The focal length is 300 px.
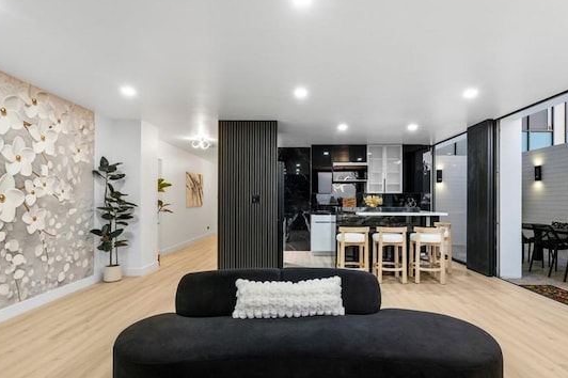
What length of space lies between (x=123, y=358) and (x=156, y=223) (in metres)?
4.28

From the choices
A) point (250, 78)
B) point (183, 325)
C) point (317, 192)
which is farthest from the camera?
point (317, 192)

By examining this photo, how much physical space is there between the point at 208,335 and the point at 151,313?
1.94 metres

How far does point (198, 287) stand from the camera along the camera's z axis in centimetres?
241

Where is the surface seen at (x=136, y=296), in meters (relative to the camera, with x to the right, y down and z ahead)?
(-2.01, 1.47, 4.15)

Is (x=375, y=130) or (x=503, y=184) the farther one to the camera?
(x=375, y=130)

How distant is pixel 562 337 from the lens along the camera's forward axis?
2695mm

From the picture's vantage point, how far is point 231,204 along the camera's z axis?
5.25m

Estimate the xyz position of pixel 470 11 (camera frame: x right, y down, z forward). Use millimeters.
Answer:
(1369, -1299, 2151)

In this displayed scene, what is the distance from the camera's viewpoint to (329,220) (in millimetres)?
6974

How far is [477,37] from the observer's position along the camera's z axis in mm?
2497

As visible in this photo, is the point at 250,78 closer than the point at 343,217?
Yes

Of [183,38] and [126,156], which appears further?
[126,156]

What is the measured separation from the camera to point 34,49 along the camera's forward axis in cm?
291

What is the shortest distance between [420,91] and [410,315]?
2.84m

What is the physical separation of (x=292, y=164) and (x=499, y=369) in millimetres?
6422

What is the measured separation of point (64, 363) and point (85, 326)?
793mm

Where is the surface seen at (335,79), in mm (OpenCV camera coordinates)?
(612, -1268, 3470)

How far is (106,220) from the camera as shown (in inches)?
201

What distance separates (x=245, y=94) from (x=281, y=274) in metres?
2.52

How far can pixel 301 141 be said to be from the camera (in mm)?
7233

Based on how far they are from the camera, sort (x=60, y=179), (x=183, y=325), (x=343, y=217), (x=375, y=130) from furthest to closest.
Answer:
(x=375, y=130) > (x=343, y=217) > (x=60, y=179) > (x=183, y=325)

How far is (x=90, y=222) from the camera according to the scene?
15.8 feet
